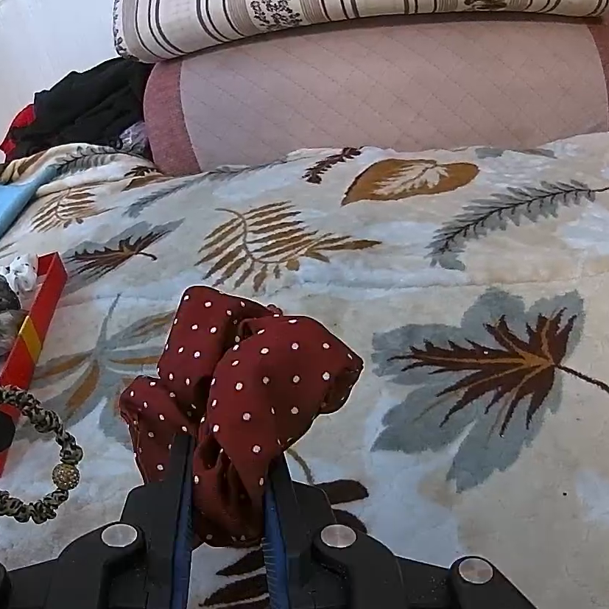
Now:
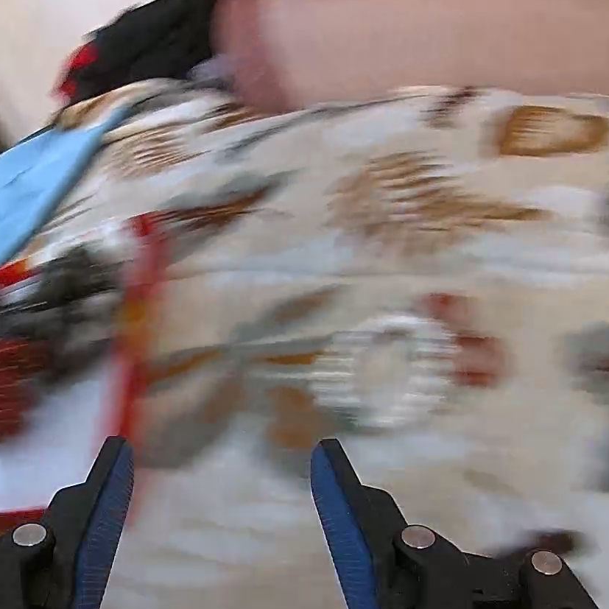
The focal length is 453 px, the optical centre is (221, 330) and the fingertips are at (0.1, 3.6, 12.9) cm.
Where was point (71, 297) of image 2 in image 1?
out of view
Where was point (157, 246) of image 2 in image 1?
[60, 281]
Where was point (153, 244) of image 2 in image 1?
[55, 278]
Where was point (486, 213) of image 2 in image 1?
[329, 246]
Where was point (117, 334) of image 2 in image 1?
[13, 345]
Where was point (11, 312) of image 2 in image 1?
out of view
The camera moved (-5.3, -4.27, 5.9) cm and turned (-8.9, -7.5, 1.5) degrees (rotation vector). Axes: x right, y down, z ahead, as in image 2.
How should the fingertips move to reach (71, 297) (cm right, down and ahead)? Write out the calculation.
Match in image 1: out of view, so can't triangulate
Depth ~ 29.9 cm
Right of the camera ~ -10.3 cm
Down from the camera ~ -2.3 cm
Offset = (right, down, depth) - fingertips = (-10.3, -2.3, 29.9) - (0.1, 3.6, 12.9) = (-10.4, -5.9, 17.0) cm
Would the fingertips close on that exact spot? no
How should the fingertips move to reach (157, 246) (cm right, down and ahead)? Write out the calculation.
Match in image 1: (60, 281)
Lens distortion: too large to triangulate
Depth ~ 36.2 cm
Right of the camera ~ -5.1 cm
Down from the camera ~ -6.9 cm
Offset = (right, down, depth) - fingertips = (-5.1, -6.9, 36.2) - (0.1, 3.6, 12.9) = (-5.2, -10.5, 23.3) cm
Would the fingertips close on that exact spot? no
